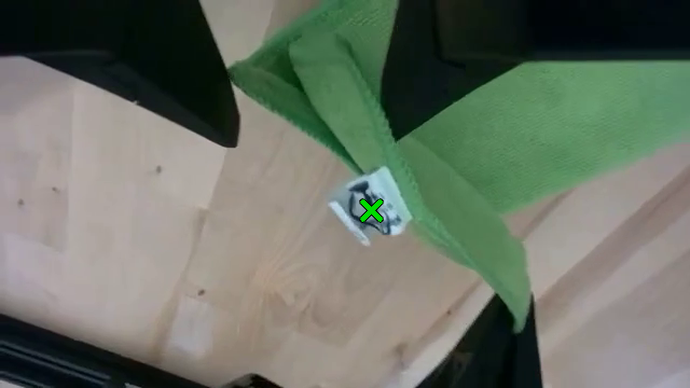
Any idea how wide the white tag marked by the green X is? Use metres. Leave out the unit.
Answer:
0.020
